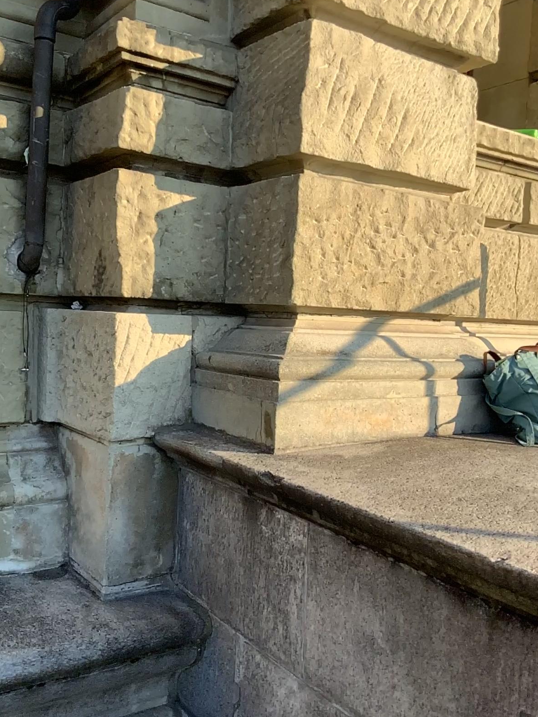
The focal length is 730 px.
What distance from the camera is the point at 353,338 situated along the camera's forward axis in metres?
2.54

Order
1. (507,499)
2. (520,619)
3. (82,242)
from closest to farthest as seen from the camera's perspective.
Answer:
(520,619) < (507,499) < (82,242)

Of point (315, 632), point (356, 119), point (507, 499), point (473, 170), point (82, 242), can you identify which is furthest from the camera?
point (473, 170)

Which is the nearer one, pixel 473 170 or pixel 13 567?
pixel 13 567

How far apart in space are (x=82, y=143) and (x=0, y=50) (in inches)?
19.2

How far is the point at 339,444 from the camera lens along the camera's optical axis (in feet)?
7.72

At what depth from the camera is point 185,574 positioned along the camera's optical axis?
2753 millimetres

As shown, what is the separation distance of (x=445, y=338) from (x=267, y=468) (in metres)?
1.10

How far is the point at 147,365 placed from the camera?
261 cm

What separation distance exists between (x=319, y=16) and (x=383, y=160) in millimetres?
540

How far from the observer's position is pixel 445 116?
2.82 metres

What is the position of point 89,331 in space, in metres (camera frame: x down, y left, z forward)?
(-0.10, 0.66, 2.70)

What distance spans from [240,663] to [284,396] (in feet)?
2.96

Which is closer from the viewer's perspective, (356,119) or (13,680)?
(13,680)

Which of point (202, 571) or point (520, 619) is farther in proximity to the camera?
point (202, 571)

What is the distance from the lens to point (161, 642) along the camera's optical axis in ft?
8.03

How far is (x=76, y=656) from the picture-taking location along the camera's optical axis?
7.48 ft

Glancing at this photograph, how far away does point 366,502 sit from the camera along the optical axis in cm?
176

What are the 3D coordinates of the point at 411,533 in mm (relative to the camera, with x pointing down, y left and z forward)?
(381, -310, 1577)

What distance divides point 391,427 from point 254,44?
1.50m

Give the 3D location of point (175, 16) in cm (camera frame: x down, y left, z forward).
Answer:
(-127, 35, 270)

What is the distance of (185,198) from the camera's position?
268 cm

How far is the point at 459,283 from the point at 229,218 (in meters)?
0.97
